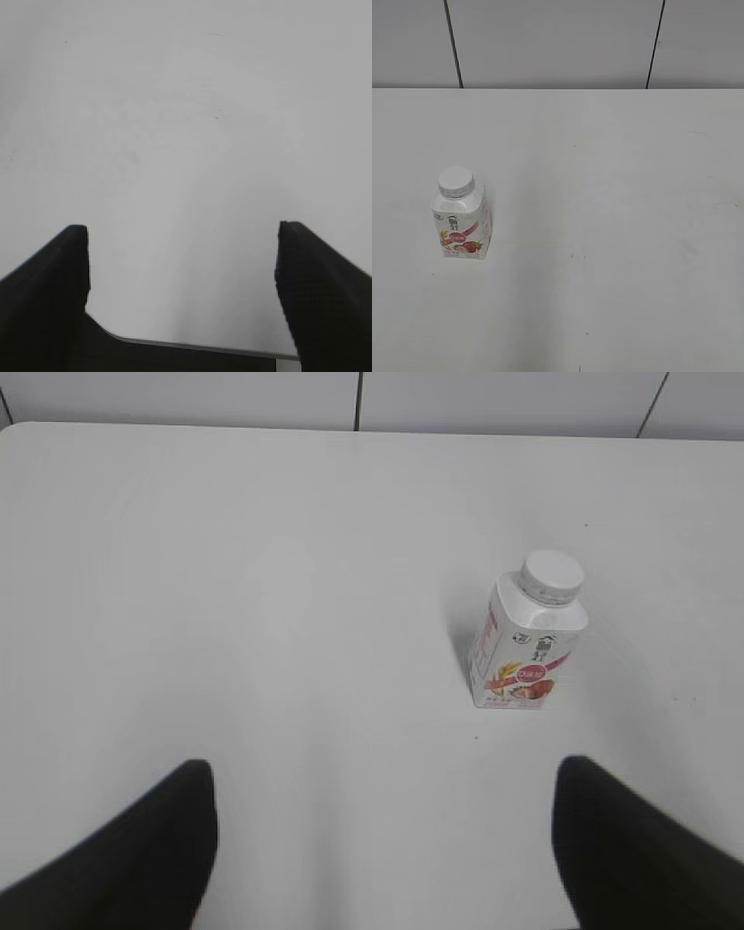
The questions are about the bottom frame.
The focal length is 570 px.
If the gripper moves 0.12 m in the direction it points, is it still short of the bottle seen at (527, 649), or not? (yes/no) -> Yes
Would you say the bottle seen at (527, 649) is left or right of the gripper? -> Right
